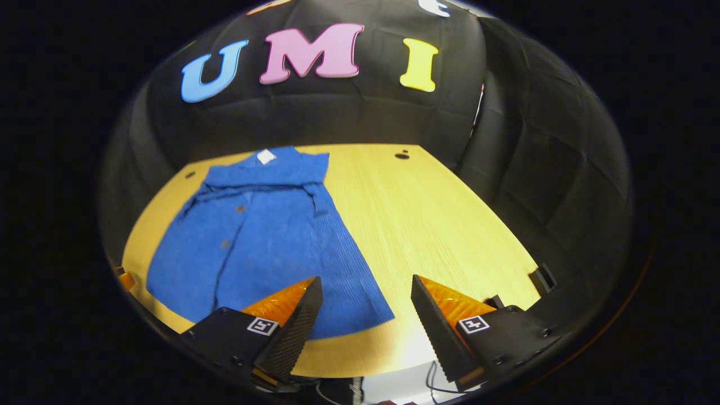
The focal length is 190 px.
[request] depth from camera for the surface at (300, 88)
Reply in plain English.
[reply] The surface at (300, 88) sits about 0.471m away.
[request] For the surface at (471, 303) and the surface at (378, 75), which is farther from the camera? Reply in plain English.
[reply] The surface at (378, 75), it's more distant.
[request] Looking at this photo, what's the depth of the surface at (363, 228)? Reply in plain English.
[reply] Depth: 0.305m.
[request] Work out how far the surface at (455, 102) is from the camera's viewpoint. Reply in plain English.
[reply] 0.589m from the camera.
